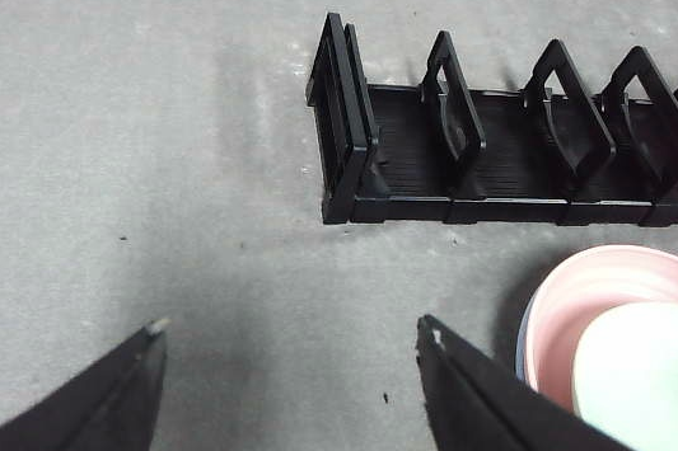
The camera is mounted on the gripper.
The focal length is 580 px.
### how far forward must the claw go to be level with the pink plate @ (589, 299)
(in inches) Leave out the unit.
8.5

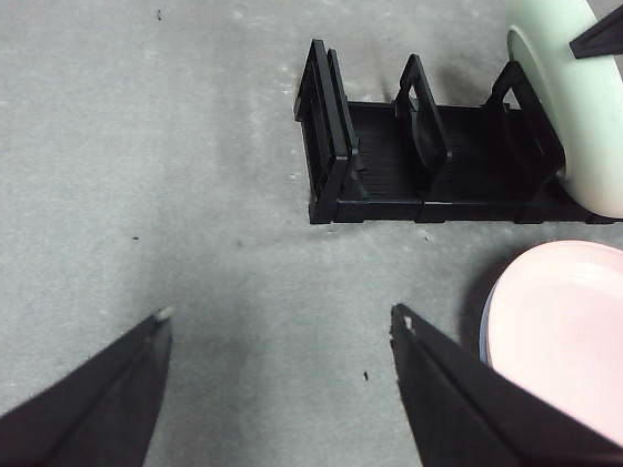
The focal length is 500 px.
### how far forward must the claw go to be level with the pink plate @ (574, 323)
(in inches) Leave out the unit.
8.0

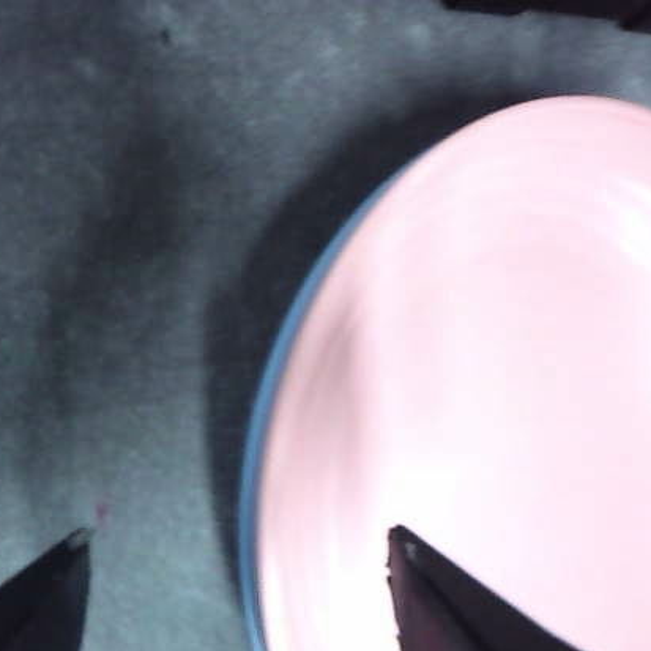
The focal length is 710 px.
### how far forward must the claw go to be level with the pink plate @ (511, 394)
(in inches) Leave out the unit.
3.1

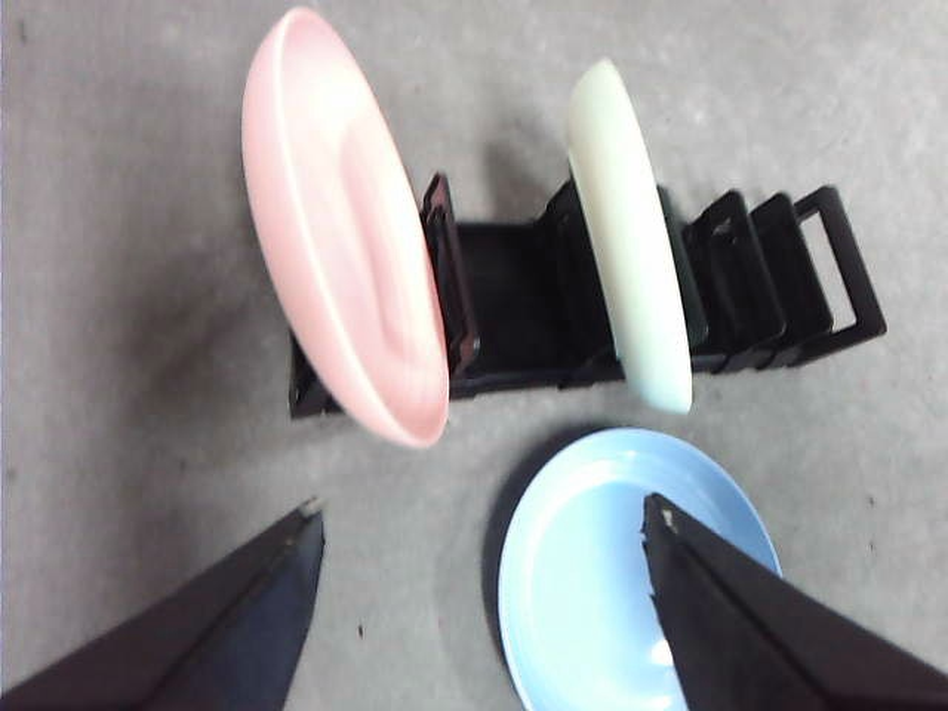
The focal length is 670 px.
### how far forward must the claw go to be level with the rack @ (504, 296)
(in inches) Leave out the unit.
12.6

